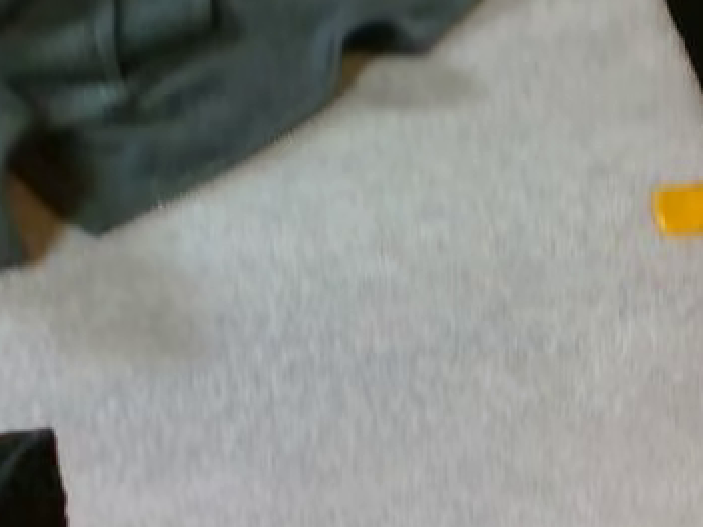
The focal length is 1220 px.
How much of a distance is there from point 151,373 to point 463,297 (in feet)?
0.40

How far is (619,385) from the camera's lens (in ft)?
1.40

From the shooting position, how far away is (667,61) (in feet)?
1.84

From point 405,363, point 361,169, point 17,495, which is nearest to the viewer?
point 17,495

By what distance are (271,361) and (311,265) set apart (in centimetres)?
5.2

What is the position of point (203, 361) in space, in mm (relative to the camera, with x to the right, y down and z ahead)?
(-55, 37, 458)

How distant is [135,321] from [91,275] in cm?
3.6

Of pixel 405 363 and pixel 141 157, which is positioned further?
pixel 141 157

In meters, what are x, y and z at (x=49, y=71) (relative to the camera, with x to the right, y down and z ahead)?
(-0.143, -0.091, 0.576)

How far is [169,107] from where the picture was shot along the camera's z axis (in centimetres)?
56.7

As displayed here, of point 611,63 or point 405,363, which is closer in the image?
point 405,363

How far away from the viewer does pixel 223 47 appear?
591 millimetres

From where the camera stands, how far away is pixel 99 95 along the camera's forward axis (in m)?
0.57

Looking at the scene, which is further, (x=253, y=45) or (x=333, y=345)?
(x=253, y=45)

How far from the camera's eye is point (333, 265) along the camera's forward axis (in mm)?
487

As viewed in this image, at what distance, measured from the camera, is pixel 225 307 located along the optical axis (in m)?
0.48

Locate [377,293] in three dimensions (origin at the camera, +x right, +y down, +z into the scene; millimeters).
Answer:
(10, 12, 473)

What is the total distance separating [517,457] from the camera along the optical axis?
41.0cm

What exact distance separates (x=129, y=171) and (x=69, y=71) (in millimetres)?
74

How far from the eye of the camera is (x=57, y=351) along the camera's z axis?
471 millimetres

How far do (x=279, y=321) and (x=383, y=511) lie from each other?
9.7 cm

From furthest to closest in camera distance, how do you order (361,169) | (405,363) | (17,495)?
(361,169), (405,363), (17,495)

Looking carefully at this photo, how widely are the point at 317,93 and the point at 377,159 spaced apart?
1.99 inches
